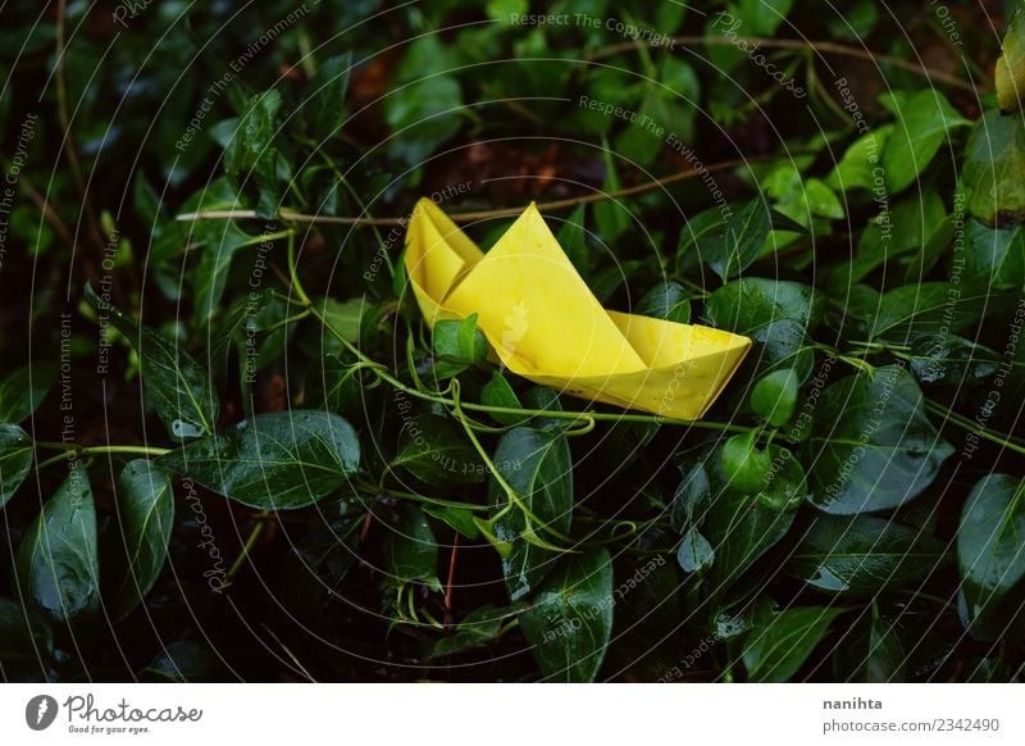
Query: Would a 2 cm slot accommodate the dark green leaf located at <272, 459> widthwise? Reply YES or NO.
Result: NO.
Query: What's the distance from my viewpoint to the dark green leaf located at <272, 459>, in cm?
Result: Around 48.2 cm.
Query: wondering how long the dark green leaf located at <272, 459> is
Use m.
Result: Around 0.067 m.
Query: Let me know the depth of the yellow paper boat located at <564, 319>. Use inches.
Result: Around 19.2 in.
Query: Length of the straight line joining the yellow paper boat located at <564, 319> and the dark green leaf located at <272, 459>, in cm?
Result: Around 10.8 cm.
